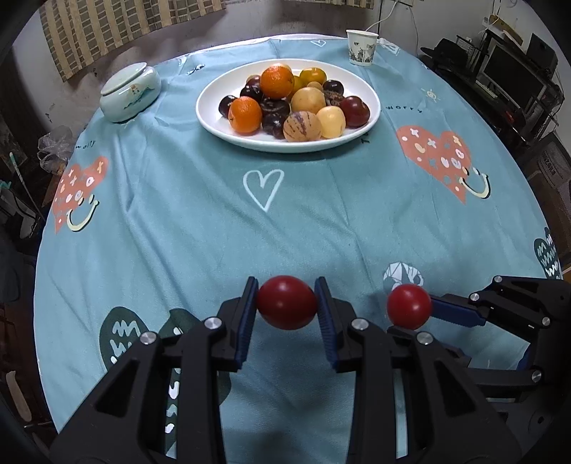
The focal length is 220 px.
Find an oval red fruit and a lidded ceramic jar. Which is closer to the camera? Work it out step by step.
Oval red fruit: pixel (287, 302), depth ≈ 10.2 cm
Lidded ceramic jar: pixel (129, 92), depth ≈ 25.8 cm
Depths: 10.2 < 25.8
Closer to the camera: oval red fruit
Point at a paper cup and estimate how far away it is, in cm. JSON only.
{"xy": [361, 46], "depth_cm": 32.8}
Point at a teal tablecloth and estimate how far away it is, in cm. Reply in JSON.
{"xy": [200, 228], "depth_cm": 20.0}
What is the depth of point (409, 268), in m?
0.182
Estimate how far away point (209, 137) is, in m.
0.255
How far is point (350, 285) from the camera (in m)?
0.177
